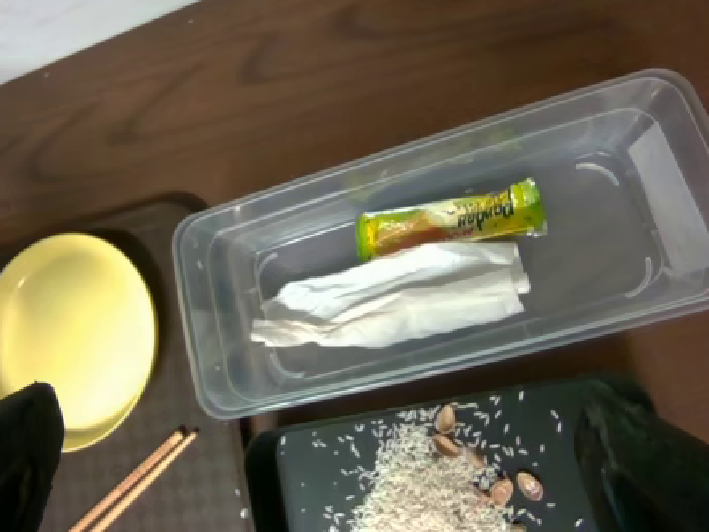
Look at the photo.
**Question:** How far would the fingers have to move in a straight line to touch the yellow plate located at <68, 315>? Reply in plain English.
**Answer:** The separation between the fingertips and the yellow plate located at <68, 315> measures 440 mm.

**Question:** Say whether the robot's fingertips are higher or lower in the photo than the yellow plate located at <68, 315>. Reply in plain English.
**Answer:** The robot's fingertips are lower in the photo.

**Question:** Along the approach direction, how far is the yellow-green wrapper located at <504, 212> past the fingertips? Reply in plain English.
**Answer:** The approach-axis offset between the TCP and the yellow-green wrapper located at <504, 212> is 268 mm.

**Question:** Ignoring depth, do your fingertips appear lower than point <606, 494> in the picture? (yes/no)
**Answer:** No.

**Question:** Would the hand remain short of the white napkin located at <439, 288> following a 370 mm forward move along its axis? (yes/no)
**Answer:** no

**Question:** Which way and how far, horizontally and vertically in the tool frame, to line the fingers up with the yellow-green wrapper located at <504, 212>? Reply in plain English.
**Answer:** The alignment correction needed for the yellow-green wrapper located at <504, 212> in the gripper's frame is 132 mm right and 62 mm down.

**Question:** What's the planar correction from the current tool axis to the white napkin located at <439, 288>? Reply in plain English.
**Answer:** The in-plane displacement from the gripper axis to the white napkin located at <439, 288> amounts to 86 mm right and 108 mm down.

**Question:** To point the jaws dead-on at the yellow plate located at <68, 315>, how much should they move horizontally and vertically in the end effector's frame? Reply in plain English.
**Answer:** To line the gripper up with the yellow plate located at <68, 315> in its own frame, it should move 224 mm left and 188 mm down.

